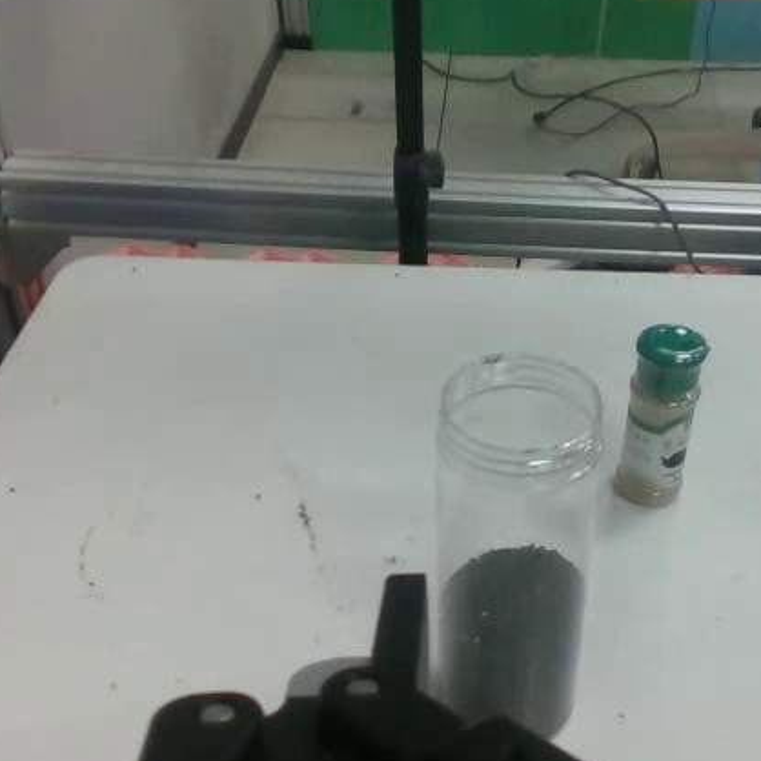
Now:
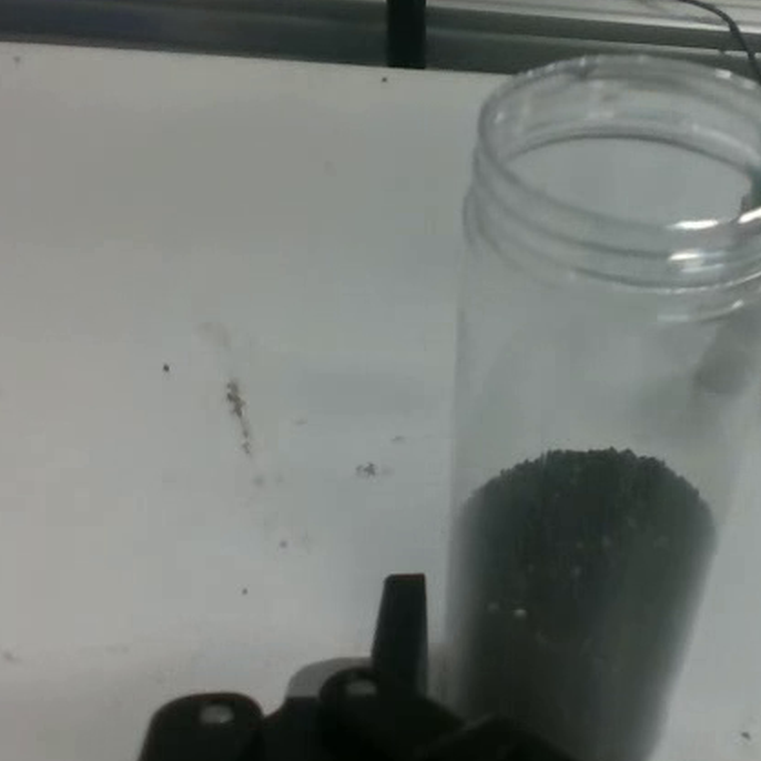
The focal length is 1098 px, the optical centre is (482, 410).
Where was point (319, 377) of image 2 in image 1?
[357, 499]
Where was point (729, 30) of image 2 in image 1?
[659, 208]
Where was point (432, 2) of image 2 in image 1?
[430, 195]
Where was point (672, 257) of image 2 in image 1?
[530, 464]
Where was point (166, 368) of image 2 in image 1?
[258, 496]
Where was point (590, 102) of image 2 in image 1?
[496, 373]
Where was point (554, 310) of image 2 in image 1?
[479, 485]
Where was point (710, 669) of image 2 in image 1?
[603, 678]
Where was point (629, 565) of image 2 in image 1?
[531, 609]
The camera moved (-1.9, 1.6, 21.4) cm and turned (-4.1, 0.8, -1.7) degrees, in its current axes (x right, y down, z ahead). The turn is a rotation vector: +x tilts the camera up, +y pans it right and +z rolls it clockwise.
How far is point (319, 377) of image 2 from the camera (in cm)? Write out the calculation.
Same point in image 1: (357, 499)
Lens distortion: small
With the camera's turn undone = (357, 499) rotated by (4.1, -0.8, 1.7) degrees = (340, 416)
Shift in y = 416 - 377 = 39 px
Pixels from centre = 416 - 410 = 6 px
Depth = (focal length × move down - pixels from centre × move ahead) / shift = (1098 × 1.6 - 6 × 21.4) / 39 = (1756.8 - 128.4) / 39 = 1628.4 / 39 = 41.8 cm
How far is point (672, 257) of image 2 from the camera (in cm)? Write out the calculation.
Same point in image 1: (530, 464)
Lens distortion: small
With the camera's turn undone = (530, 464) rotated by (4.1, -0.8, 1.7) degrees = (514, 387)
Shift in x = 514 - 672 = -158 px
Pixels from centre = 514 - 482 = 32 px
Depth = (focal length × move right - pixels from centre × move ahead) / shift = (1098 × (-1.9) - 32 × 21.4) / (-158) = (-2086.2 - 684.8) / (-158) = -2771 / (-158) = 17.5 cm
